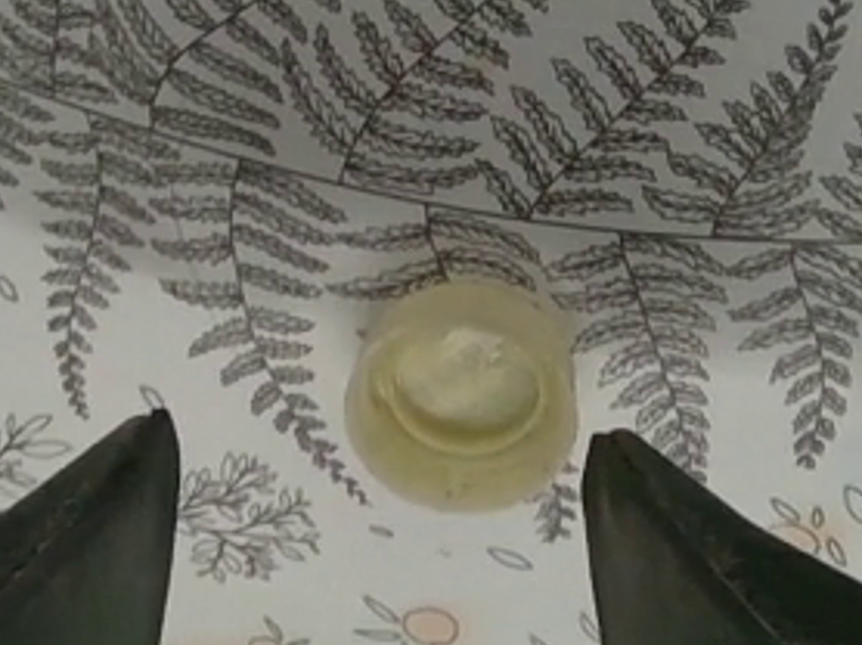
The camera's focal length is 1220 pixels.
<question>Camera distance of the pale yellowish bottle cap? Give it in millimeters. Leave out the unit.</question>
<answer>171</answer>
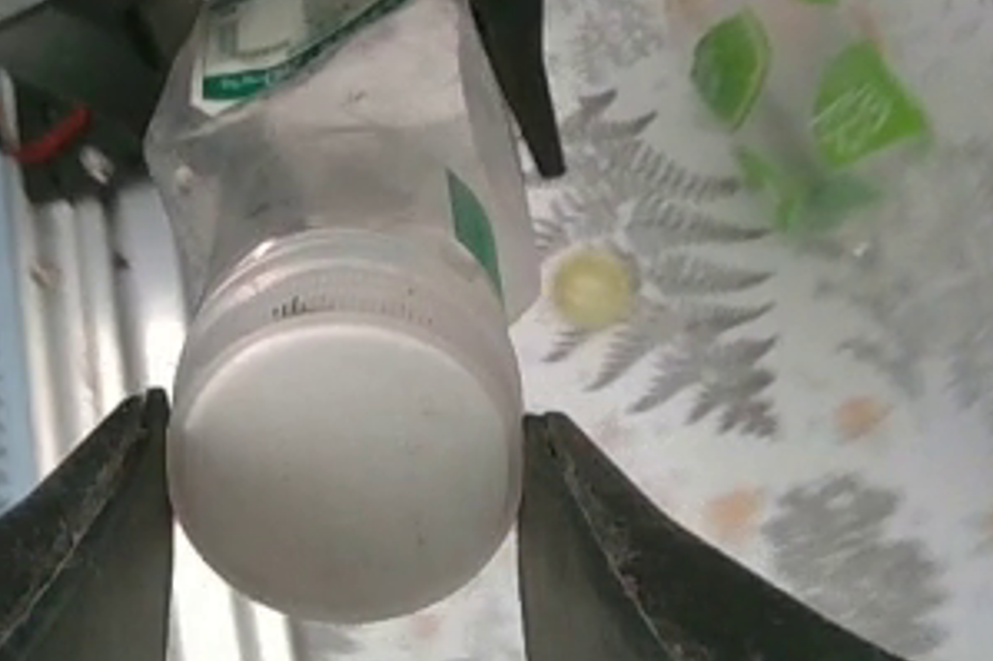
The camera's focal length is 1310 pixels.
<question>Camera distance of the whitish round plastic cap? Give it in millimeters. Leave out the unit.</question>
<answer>134</answer>
